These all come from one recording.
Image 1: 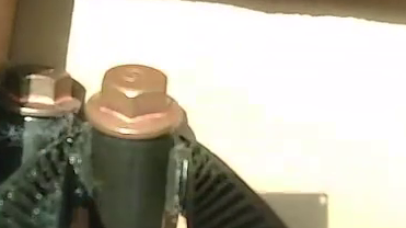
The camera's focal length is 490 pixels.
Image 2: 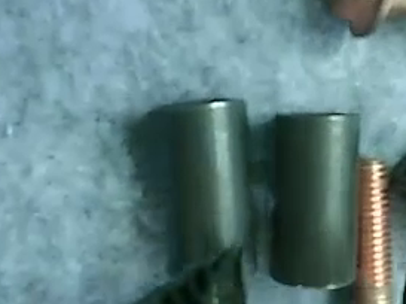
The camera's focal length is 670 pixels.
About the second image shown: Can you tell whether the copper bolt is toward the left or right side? Right
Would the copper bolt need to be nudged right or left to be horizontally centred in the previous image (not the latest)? Right
